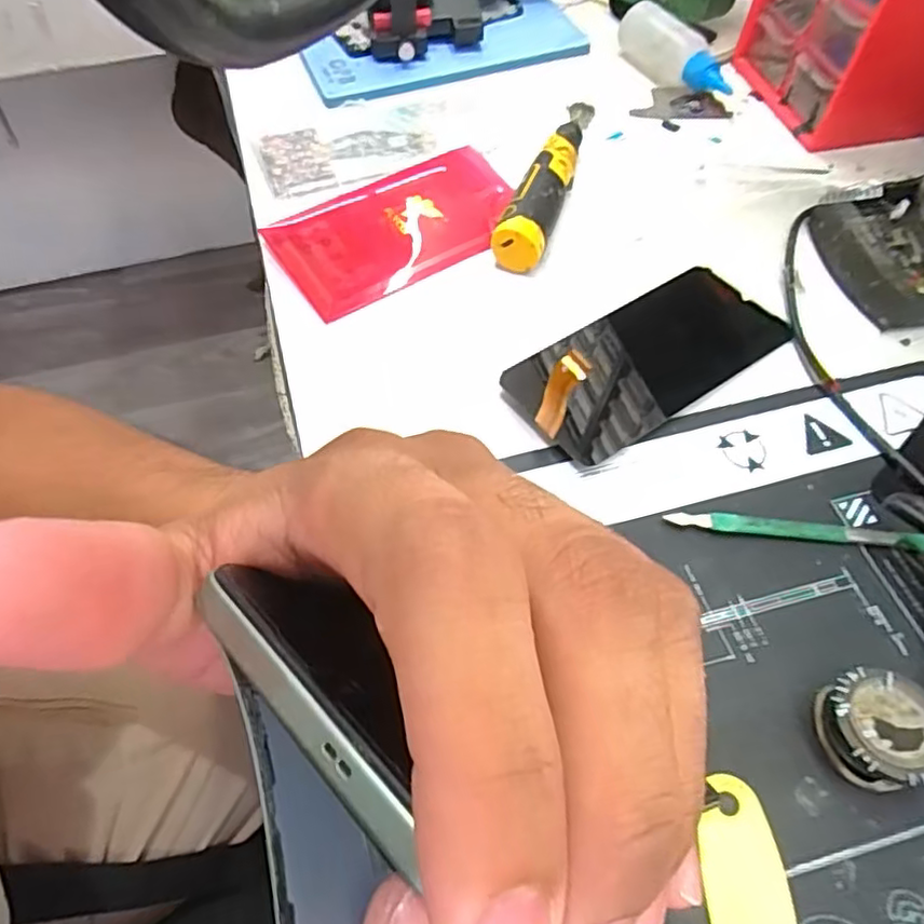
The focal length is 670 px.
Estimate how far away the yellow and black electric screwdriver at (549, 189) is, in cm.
42.9
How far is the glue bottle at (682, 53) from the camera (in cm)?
49.4
